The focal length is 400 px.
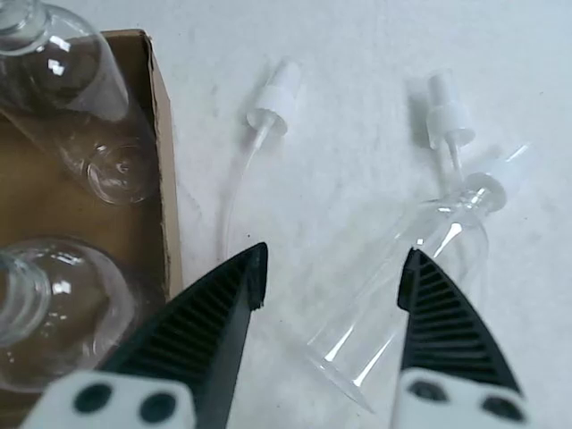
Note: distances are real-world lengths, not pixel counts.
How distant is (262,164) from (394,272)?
96 millimetres

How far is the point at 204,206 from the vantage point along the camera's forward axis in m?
0.223

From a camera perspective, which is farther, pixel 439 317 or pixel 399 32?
pixel 399 32

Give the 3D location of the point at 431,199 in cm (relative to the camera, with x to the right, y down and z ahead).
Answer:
(7.7, -0.9, 23.3)

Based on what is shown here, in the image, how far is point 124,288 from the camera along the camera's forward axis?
0.132 m

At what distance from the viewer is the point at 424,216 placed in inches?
8.98

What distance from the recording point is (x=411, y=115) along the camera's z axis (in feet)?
0.839

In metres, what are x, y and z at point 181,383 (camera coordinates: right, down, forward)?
(-0.023, 0.033, 0.079)

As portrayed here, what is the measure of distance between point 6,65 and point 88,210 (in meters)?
0.105

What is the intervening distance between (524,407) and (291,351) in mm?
136

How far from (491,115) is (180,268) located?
0.696 feet

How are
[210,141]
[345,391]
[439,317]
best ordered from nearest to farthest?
[439,317] → [345,391] → [210,141]

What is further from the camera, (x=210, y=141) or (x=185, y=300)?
(x=210, y=141)

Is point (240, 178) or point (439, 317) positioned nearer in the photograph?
point (439, 317)

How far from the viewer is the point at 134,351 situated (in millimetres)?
85

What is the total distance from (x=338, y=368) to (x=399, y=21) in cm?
23.8

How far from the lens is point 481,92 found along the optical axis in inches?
10.50

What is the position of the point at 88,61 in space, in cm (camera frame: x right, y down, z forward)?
(-6.9, -5.1, 13.4)

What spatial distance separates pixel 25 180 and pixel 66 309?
0.149 m

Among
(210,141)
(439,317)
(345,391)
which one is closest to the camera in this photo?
(439,317)

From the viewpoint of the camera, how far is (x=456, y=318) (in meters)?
0.100

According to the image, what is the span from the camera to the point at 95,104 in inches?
5.80

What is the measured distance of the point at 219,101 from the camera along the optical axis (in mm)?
250
